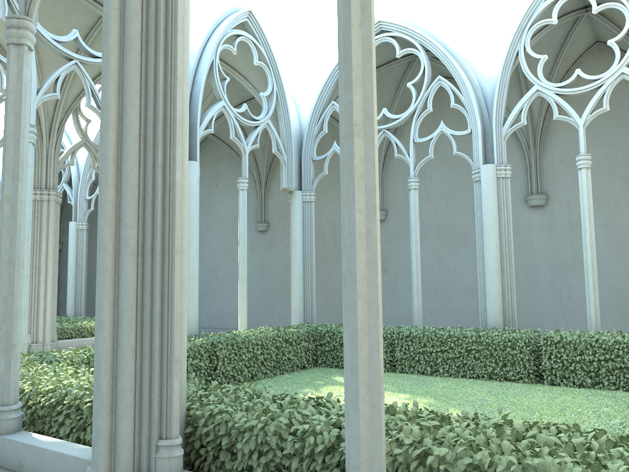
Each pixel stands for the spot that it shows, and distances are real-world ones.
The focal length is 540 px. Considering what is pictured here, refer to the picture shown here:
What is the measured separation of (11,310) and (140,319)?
176 centimetres

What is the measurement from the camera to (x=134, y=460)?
3291 millimetres

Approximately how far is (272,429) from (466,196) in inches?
514

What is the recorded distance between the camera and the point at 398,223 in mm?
16424

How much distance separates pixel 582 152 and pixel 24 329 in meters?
9.57

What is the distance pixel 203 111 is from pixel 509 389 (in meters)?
11.1

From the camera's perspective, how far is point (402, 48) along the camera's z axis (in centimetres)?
1377

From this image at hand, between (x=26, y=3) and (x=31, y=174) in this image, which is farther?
(x=31, y=174)

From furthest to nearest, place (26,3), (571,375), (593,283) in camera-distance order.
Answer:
(593,283) → (571,375) → (26,3)

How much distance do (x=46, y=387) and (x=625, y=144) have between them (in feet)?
44.2

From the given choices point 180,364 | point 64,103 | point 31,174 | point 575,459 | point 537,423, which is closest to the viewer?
point 575,459

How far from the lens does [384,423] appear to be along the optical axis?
2.58 metres

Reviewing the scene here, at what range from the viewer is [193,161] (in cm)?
996

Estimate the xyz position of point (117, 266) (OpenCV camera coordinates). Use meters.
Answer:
(-1.23, 0.19, 3.40)

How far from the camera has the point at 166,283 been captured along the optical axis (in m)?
3.40

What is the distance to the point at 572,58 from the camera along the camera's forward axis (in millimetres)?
13707

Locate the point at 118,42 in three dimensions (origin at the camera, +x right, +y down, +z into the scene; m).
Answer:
(-1.27, -1.25, 3.52)

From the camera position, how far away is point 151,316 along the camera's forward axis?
339 centimetres

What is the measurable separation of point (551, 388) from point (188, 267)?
6413 millimetres

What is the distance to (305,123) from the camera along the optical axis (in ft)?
45.5

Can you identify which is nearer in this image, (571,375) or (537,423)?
(537,423)

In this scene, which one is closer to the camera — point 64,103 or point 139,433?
point 139,433

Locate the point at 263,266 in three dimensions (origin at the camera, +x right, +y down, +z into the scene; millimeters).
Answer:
(-1809, 1072, 19213)
